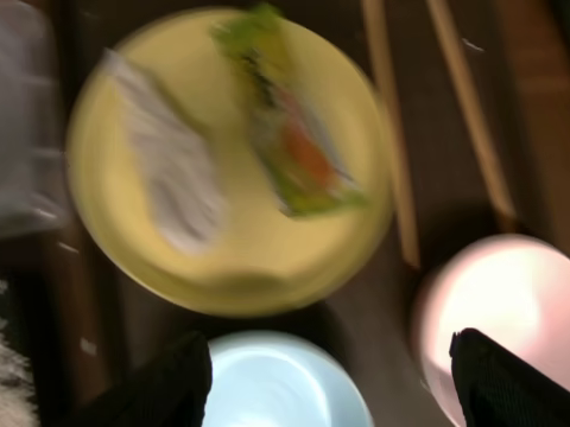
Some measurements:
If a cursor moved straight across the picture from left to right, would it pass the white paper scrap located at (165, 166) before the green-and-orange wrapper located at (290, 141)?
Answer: yes
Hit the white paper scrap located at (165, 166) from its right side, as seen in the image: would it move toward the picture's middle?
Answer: no
